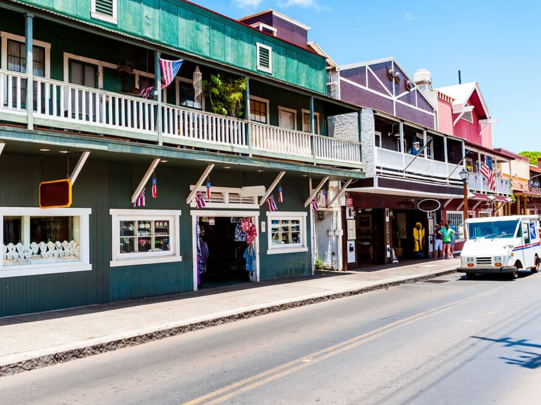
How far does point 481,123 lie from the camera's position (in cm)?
3709

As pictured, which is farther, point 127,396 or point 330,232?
point 330,232

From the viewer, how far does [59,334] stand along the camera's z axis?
29.6 ft

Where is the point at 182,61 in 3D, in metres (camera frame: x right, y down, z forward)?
(-2.17, -3.50, 12.70)

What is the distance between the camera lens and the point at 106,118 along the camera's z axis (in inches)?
468

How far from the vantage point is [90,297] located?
12.3 metres

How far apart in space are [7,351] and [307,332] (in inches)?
193

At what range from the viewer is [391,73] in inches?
989

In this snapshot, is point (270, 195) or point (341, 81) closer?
point (270, 195)

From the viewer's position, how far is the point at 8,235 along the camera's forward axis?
11.0 m

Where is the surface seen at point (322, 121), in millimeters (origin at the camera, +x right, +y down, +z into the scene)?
(2027, -3177, 20020)

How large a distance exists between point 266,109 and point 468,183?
15.2m

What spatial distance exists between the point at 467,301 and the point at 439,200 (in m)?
15.6

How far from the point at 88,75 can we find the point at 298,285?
842cm

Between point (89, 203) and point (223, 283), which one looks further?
point (223, 283)

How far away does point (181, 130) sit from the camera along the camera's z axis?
12.6m

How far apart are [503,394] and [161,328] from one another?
6044mm

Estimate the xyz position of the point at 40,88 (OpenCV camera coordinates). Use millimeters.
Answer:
(-4626, -2305, 10344)

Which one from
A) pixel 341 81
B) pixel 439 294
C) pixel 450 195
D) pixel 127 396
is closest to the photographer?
pixel 127 396

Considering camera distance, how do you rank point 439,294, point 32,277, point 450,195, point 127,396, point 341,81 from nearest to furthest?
point 127,396 < point 32,277 < point 439,294 < point 341,81 < point 450,195

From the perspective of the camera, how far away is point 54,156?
11.6m

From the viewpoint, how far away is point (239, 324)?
35.0ft

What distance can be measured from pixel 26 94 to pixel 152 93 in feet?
9.90
